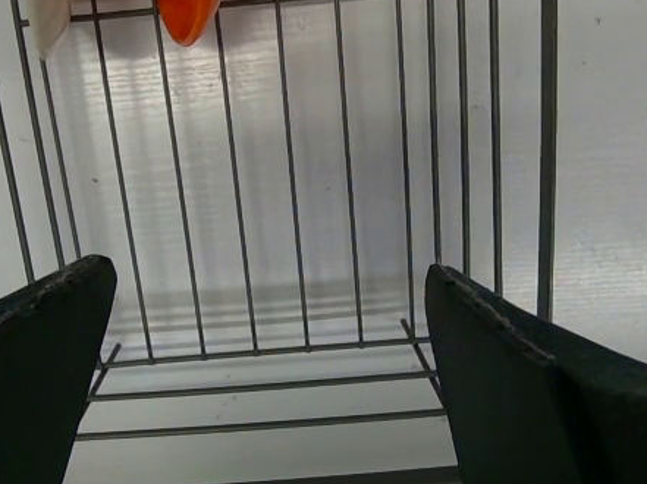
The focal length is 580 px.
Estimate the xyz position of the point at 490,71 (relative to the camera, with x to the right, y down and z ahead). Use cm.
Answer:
(9.1, -9.4, 31.5)

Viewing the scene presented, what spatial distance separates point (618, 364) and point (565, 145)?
0.27 metres

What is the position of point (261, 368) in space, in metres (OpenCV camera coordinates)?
(-0.038, 0.078, 0.358)

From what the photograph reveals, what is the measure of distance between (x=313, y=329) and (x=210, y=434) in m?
0.10

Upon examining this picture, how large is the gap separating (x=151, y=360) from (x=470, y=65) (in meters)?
0.25

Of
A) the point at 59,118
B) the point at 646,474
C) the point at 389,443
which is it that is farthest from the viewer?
the point at 389,443

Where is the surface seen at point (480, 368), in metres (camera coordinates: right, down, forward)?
(0.029, 0.023, 0.108)

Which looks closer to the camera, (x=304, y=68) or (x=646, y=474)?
(x=646, y=474)

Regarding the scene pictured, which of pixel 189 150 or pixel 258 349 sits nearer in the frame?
pixel 189 150

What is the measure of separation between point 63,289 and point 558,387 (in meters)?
0.10

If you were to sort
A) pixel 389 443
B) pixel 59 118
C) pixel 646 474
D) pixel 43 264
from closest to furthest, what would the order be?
pixel 646 474
pixel 59 118
pixel 43 264
pixel 389 443

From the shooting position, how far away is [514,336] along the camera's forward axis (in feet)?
0.32

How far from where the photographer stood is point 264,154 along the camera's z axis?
321 millimetres

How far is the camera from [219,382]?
0.36m

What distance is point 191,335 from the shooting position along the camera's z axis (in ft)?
1.15

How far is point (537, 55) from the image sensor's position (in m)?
0.32

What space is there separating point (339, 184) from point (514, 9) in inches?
5.21

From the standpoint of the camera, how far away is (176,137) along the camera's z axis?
1.034 feet

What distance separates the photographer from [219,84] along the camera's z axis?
1.013 feet

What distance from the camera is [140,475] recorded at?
1.232 ft

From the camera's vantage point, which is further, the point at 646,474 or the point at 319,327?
the point at 319,327

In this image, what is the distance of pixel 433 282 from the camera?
0.14 meters

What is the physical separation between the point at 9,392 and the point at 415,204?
0.27m
